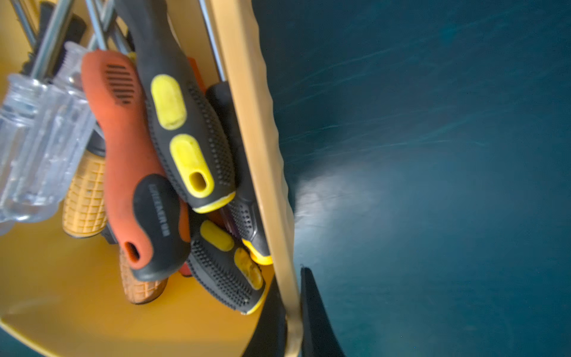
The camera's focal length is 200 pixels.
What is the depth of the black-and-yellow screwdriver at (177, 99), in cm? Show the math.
True size ~ 2.2 cm
Opposite edges: (148, 112), (200, 90)
Size in the image = sqrt((200 - 148)**2 + (112 - 90)**2) = 56 px
Depth = focal length * true size / size in the image = 200 * 2.2 / 56 = 7.9 cm
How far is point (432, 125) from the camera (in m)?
0.108
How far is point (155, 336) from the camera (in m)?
0.114
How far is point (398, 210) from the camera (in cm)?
12.8
